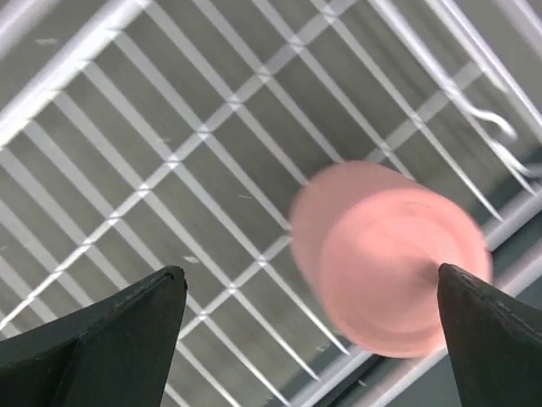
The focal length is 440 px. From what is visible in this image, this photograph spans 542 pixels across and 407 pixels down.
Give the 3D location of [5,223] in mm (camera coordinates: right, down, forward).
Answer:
(-197, 15, 338)

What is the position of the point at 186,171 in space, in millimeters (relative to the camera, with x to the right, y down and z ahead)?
(-61, -23, 326)

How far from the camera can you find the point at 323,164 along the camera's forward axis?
0.318 m

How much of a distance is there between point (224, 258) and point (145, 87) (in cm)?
13.6

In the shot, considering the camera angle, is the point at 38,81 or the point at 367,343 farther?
the point at 38,81

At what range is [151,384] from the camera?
122 millimetres

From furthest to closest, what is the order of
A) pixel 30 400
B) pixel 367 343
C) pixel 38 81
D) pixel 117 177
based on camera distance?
1. pixel 117 177
2. pixel 38 81
3. pixel 367 343
4. pixel 30 400

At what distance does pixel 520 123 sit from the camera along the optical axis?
29.9 cm

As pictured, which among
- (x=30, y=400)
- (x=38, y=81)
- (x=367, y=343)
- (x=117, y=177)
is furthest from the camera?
(x=117, y=177)

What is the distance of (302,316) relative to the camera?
326 millimetres

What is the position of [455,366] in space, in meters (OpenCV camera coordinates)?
(0.055, 0.048, 0.124)

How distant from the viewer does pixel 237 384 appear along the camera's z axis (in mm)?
333

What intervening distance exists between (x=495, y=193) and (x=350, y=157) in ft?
0.364

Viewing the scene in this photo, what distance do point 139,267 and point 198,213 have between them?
2.41 inches

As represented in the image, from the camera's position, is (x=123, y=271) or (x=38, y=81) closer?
(x=38, y=81)

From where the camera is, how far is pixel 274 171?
0.321 m

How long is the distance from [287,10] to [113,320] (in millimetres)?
272

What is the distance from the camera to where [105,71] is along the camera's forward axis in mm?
326

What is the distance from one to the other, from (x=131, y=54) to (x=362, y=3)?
169mm

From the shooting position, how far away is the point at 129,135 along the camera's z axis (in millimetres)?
327

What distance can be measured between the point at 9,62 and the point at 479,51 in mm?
336

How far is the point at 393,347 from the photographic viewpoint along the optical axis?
150mm
